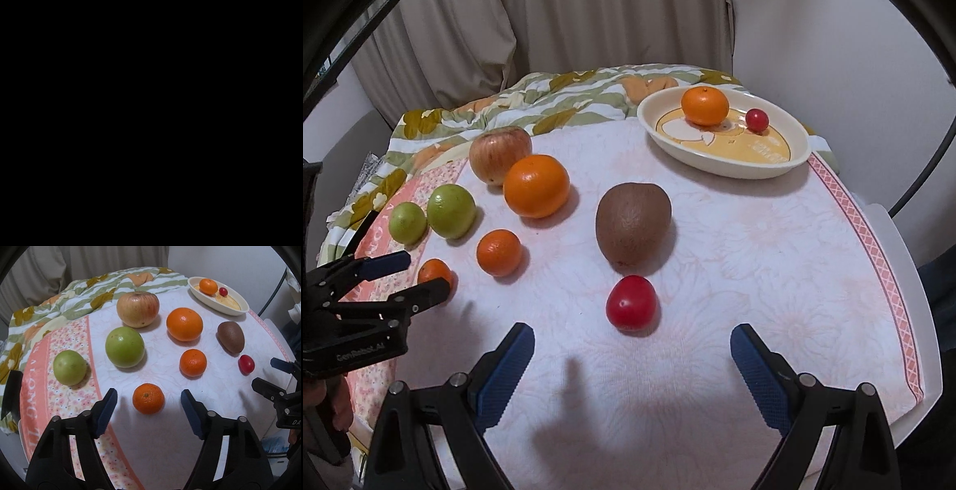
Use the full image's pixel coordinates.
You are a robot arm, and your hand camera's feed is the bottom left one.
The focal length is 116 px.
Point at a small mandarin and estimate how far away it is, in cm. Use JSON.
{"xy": [148, 398], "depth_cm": 11.5}
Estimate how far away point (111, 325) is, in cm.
21.1
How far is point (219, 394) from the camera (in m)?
0.140
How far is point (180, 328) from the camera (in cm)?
15.6
